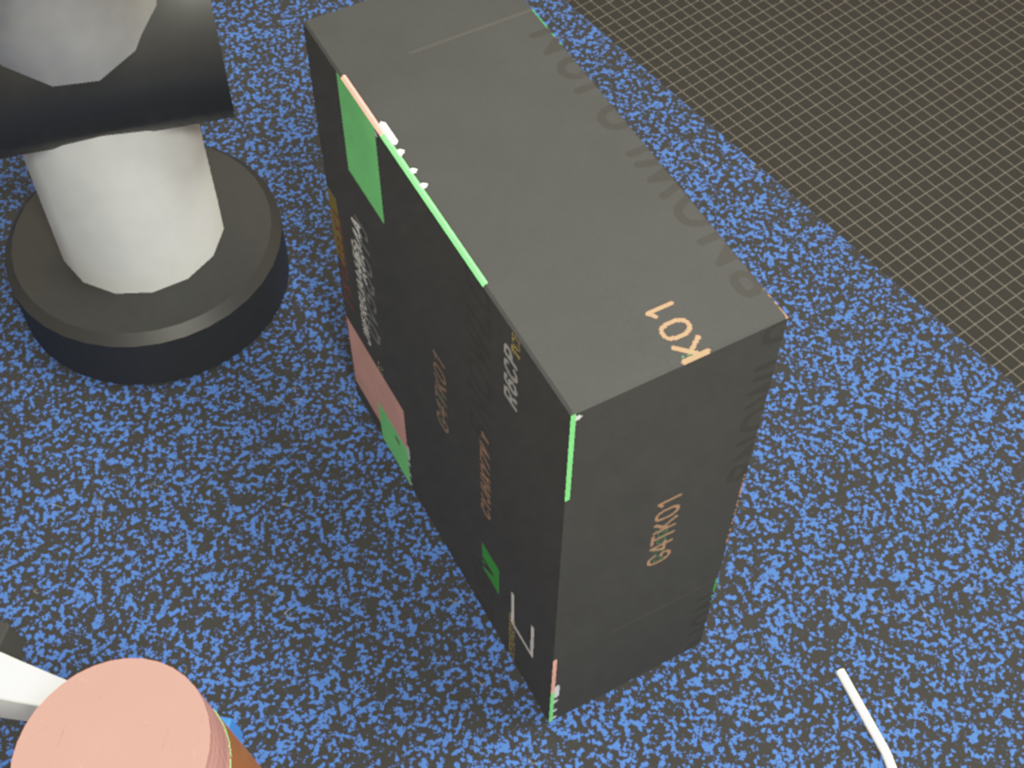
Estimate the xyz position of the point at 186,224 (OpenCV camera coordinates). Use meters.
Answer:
(-0.133, -0.065, 0.571)

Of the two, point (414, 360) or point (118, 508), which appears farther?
point (118, 508)

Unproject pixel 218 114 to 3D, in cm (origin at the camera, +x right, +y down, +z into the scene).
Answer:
(-10.8, -10.0, 51.6)

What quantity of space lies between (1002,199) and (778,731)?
1.577 metres

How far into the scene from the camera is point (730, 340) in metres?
0.362

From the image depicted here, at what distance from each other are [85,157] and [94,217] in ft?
0.109

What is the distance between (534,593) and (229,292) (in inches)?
8.28

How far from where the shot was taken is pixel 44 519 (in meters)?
0.563

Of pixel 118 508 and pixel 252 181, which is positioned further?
pixel 252 181

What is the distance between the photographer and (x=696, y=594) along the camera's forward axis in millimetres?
490

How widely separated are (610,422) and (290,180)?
0.353 metres

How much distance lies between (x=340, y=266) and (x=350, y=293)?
1.1 centimetres

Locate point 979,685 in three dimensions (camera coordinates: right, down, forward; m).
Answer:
(0.175, 0.113, 0.524)

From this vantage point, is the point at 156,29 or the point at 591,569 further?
the point at 156,29

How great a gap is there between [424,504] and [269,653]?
0.085 meters

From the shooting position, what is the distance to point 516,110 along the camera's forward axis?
41.1 cm

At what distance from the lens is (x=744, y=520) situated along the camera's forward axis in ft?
1.852

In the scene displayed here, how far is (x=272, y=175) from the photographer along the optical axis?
0.673m

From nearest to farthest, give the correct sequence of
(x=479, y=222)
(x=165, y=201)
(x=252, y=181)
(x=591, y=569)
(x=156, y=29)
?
1. (x=479, y=222)
2. (x=591, y=569)
3. (x=156, y=29)
4. (x=165, y=201)
5. (x=252, y=181)

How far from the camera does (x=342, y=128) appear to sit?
44.1cm

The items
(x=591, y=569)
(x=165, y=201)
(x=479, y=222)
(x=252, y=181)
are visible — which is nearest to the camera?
(x=479, y=222)

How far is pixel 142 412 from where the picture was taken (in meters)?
0.593

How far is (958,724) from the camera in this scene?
0.515 m
